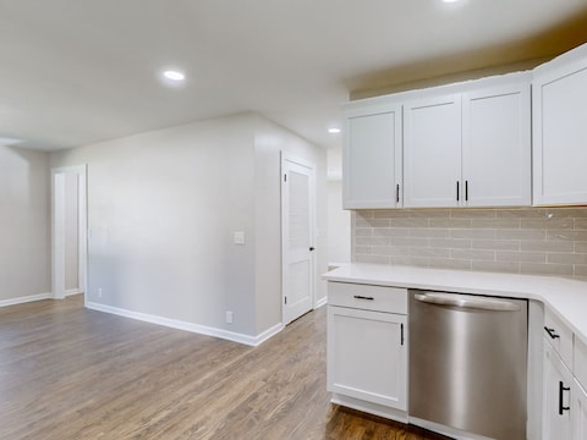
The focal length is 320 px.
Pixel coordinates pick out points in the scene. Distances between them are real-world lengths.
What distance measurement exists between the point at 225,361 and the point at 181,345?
66 cm

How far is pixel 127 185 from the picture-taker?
14.6 ft

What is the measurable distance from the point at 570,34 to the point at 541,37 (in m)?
0.16

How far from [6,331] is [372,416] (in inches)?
168

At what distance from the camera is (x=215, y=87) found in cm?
279

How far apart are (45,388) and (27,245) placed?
377 centimetres

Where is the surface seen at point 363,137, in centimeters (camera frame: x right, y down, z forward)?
(55, -64, 243)

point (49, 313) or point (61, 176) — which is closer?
point (49, 313)

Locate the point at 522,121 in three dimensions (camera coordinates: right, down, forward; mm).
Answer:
(1445, -618, 1905)

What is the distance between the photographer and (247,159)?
343 cm

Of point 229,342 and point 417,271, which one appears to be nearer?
point 417,271

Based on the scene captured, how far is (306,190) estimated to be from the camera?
14.3 feet

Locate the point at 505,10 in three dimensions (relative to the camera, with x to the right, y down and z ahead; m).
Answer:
(1.15, -1.14, 1.65)

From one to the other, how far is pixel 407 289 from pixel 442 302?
0.68 ft

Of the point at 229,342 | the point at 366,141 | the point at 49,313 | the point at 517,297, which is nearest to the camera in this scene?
the point at 517,297

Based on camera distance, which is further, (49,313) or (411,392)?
(49,313)

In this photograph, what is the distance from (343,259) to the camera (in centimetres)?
824

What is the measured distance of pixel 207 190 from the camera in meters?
3.72

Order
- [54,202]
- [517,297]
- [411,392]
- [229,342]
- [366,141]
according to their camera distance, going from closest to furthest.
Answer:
[517,297]
[411,392]
[366,141]
[229,342]
[54,202]

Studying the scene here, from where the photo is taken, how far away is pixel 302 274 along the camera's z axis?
4.31m

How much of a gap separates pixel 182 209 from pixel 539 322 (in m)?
3.55

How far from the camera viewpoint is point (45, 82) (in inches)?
111

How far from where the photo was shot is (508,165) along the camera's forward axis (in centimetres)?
196
